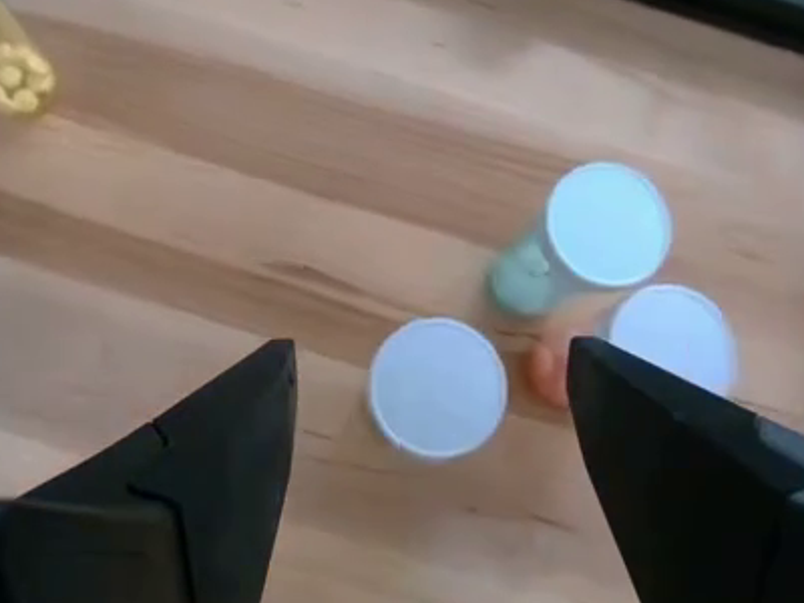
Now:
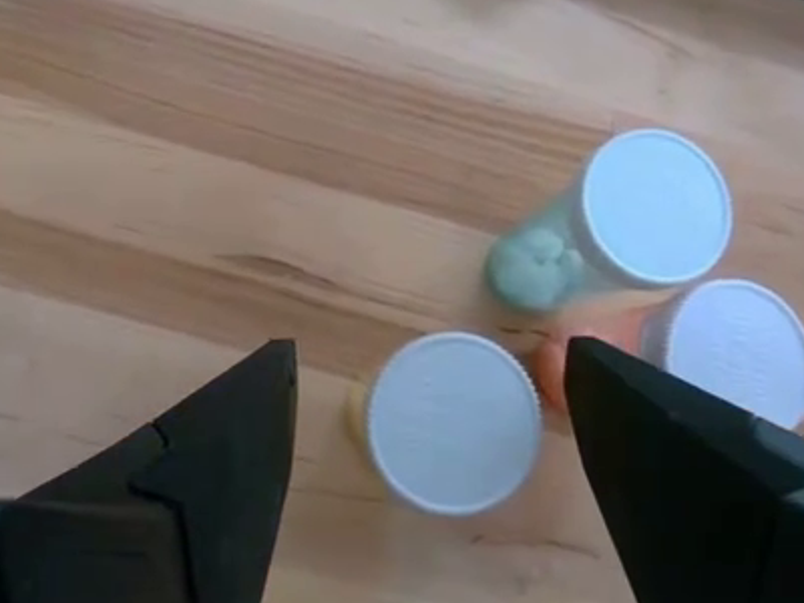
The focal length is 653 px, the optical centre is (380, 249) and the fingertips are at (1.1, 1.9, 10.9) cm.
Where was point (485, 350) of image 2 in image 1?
[463, 331]
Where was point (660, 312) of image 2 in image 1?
[611, 310]
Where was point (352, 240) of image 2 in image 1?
[373, 252]
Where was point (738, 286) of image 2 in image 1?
[671, 290]
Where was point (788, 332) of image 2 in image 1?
[714, 327]
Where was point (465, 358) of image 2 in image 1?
[447, 337]
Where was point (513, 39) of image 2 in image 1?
[518, 84]
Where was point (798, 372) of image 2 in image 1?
[722, 360]
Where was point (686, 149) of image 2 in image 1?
[633, 179]
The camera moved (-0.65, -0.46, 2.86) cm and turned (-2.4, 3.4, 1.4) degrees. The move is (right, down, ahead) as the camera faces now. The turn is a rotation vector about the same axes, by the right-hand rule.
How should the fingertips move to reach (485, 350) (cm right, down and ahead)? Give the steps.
Match in image 1: (463, 331)
Lens distortion: small
With the camera's turn undone = (463, 331) rotated by (2.4, -3.4, -1.4) degrees = (425, 301)
Shift in x = 425 - 485 = -60 px
Pixels from centre = 425 - 380 = 45 px
Depth = (focal length × move right - pixels from centre × move ahead) / shift = (653 × (-0.65) - 45 × 2.86) / (-60) = (-424.45 - 128.7) / (-60) = -553.15 / (-60) = 9.2 cm
Right of the camera = (x - centre x) × depth / focal length = (485 - 380) × 9.2 / 653 = 1.5 cm
Down from the camera = (y - centre y) × depth / focal length = (350 - 249) × 9.2 / 653 = 1.4 cm
Offset = (right, down, depth) - fingertips = (1.5, 1.4, 9.2) - (1.1, 1.9, 10.9) = (0.4, -0.5, -1.7) cm
If I closed now, would that point be between the fingertips? yes
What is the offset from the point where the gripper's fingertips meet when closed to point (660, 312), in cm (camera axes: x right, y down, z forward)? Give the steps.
Match in image 1: (611, 310)
Lens distortion: small
With the camera's turn undone = (611, 310) rotated by (2.4, -3.4, -1.4) degrees = (569, 277)
Shift in x = 569 - 660 = -91 px
Pixels from centre = 569 - 380 = 189 px
Depth = (focal length × move right - pixels from centre × move ahead) / shift = (653 × (-0.65) - 189 × 2.86) / (-91) = (-424.45 - 540.54) / (-91) = -964.99 / (-91) = 10.6 cm
Right of the camera = (x - centre x) × depth / focal length = (660 - 380) × 10.6 / 653 = 4.5 cm
Down from the camera = (y - centre y) × depth / focal length = (312 - 249) × 10.6 / 653 = 1.0 cm
Offset = (right, down, depth) - fingertips = (4.5, 1.0, 10.6) - (1.1, 1.9, 10.9) = (3.4, -0.9, -0.3) cm
If I closed now, would that point be between the fingertips? maybe
